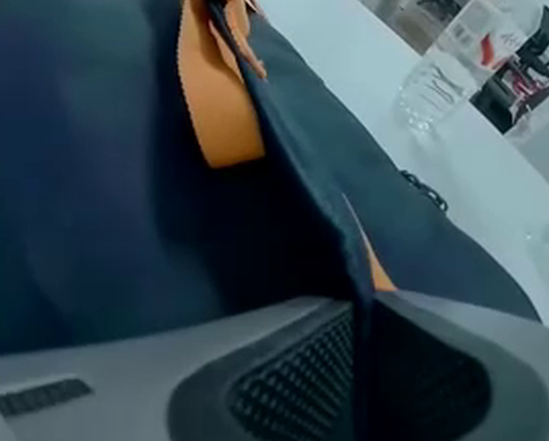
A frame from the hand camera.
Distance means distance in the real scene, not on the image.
**Please compute the straight-line distance between point (494, 249) and point (523, 95).**
Around 174.6 centimeters, point to point.

**Please compute the straight-line distance between point (353, 37) and point (447, 48).**
Around 17.1 centimeters, point to point.

**Please compute the straight-line distance between point (547, 158) and point (154, 154).**
Around 84.7 centimeters, point to point.

**Distance of point (447, 48) from camera < 10 centimeters? (yes/no)**
no

**point (523, 95) vs point (547, 158), which is further away**
Point (523, 95) is more distant.

**Range to point (494, 249)?**
It's 26.1 centimeters away.

